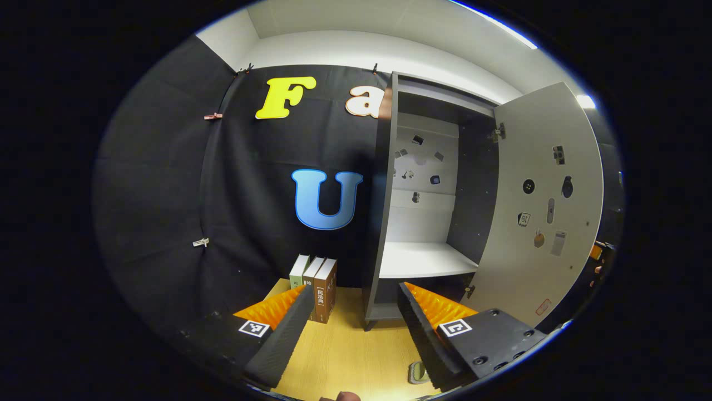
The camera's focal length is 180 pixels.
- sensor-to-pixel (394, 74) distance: 364 mm
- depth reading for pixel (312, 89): 750 mm
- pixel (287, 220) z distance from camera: 789 mm
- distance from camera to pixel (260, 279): 780 mm
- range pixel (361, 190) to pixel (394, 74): 581 mm
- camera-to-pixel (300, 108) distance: 747 mm
